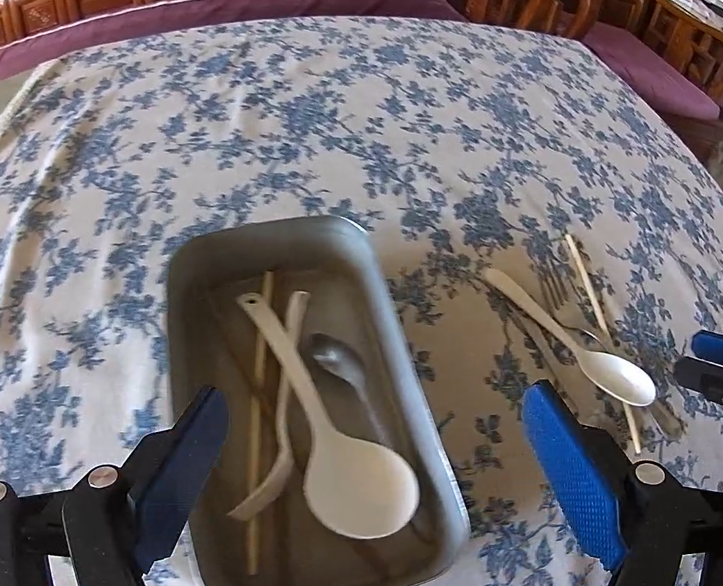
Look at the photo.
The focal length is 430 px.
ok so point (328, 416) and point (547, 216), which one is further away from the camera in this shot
point (547, 216)

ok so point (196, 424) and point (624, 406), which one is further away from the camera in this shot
point (624, 406)

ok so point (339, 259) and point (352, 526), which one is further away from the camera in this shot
point (339, 259)

